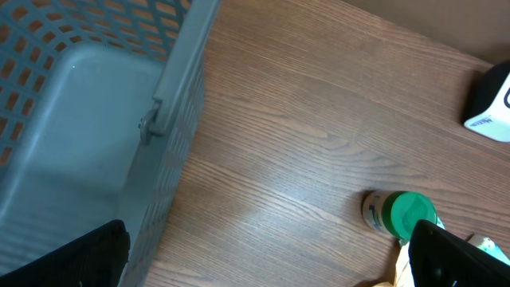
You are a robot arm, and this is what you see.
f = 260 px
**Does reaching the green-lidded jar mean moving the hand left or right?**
right

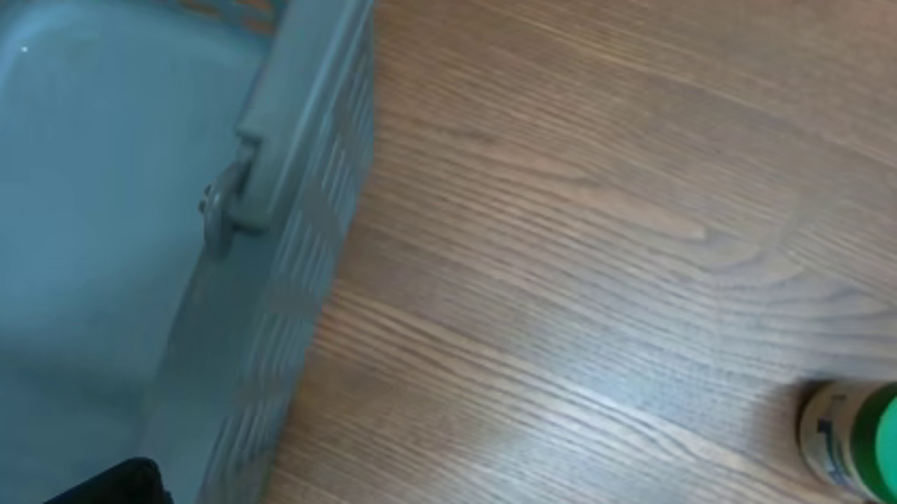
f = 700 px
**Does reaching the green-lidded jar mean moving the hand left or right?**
right

